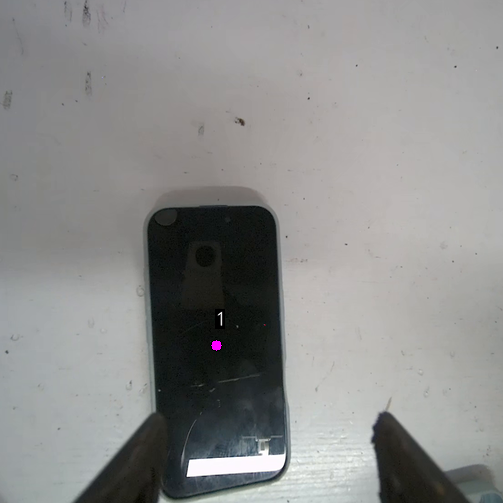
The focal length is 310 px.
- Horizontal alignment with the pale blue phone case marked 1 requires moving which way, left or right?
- left
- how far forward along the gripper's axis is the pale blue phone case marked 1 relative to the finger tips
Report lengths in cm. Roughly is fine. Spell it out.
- seven centimetres
